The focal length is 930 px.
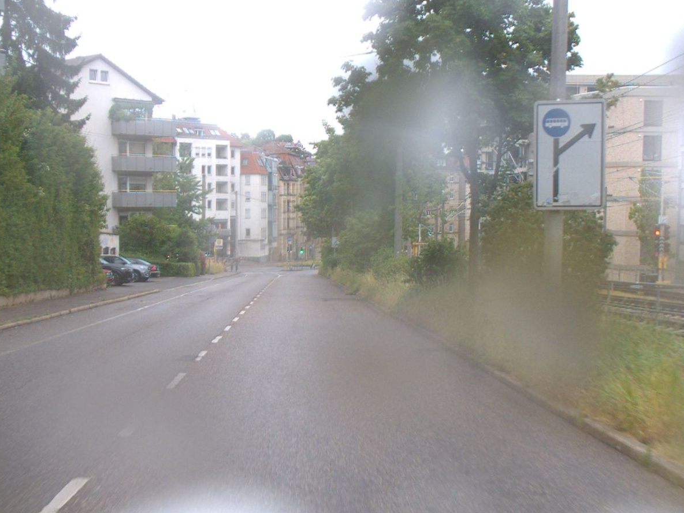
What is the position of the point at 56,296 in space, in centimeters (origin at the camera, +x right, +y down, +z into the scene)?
(-993, 131, 3224)

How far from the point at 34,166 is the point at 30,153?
1187 millimetres

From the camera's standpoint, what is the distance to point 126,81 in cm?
7701

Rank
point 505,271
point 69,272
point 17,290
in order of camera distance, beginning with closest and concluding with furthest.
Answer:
point 505,271 < point 17,290 < point 69,272

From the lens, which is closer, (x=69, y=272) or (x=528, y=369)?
(x=528, y=369)

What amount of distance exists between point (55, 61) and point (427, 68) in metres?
28.4

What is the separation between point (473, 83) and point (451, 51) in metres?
0.77

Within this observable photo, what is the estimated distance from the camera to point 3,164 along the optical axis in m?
26.4

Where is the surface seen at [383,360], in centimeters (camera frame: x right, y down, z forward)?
(64, 152, 1434)

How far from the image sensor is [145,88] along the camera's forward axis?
78.1m

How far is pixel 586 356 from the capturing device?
10137mm

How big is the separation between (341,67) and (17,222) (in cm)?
1280

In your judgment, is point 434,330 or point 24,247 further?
point 24,247

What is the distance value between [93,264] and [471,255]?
73.2 feet

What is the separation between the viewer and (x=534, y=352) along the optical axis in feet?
38.8

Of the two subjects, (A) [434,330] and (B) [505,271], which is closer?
(B) [505,271]

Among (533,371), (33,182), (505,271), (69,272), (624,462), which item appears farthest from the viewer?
(69,272)

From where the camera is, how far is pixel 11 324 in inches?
811

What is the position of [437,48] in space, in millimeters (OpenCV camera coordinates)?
(1821, -3795, 17980)

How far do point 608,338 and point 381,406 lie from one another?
3.34m

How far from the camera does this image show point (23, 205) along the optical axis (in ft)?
93.0

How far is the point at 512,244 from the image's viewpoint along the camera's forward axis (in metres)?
14.1

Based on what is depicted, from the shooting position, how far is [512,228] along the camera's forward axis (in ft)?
46.8
